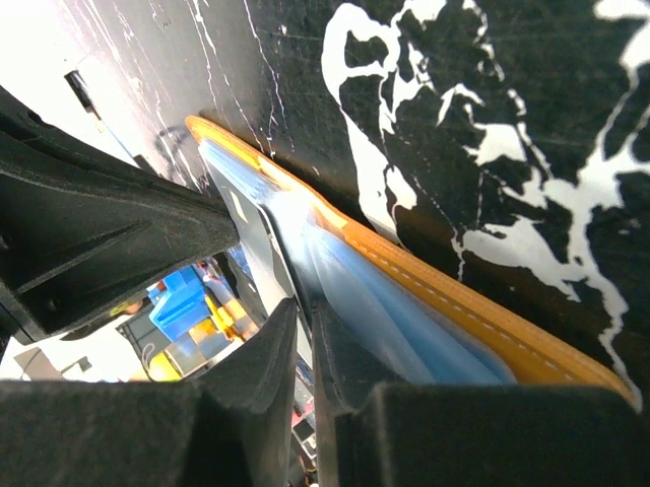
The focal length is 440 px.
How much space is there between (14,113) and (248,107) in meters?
0.088

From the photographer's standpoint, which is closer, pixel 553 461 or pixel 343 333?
pixel 553 461

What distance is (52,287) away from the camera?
0.518ft

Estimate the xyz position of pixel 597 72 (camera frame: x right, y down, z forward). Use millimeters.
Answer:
(25, -16, 41)

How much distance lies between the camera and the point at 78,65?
43.7cm

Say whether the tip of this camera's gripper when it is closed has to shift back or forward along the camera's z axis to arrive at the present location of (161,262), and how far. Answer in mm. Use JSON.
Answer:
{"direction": "forward", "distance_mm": 23}

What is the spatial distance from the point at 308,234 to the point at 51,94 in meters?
0.628

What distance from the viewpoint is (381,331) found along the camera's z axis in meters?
0.104

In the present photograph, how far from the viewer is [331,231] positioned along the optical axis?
0.107 m

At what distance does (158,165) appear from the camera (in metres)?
0.358

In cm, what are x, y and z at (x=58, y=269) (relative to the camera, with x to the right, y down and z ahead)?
(-9.3, 0.9, 14.8)

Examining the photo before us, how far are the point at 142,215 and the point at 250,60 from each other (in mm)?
83

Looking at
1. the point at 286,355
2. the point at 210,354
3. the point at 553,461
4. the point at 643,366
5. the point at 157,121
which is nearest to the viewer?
the point at 553,461

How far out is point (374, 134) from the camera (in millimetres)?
76

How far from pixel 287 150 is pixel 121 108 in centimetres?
28.6

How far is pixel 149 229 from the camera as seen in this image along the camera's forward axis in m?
0.162

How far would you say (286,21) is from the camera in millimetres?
78

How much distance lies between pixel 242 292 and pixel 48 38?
43.0 cm

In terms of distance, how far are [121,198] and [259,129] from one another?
0.061 meters

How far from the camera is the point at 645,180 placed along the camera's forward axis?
0.043m

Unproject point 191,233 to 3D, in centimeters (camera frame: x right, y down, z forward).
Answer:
(-5.2, -0.4, 16.9)

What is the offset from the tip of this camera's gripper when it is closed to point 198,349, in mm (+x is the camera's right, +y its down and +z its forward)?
(-232, 180, 673)

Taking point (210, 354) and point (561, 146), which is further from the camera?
point (210, 354)

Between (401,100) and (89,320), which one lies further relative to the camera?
(89,320)

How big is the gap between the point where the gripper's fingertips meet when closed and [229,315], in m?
0.613

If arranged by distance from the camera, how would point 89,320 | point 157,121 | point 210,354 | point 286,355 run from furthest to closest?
point 210,354
point 157,121
point 89,320
point 286,355

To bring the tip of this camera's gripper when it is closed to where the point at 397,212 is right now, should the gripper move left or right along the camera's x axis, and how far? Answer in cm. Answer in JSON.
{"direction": "right", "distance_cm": 2.1}
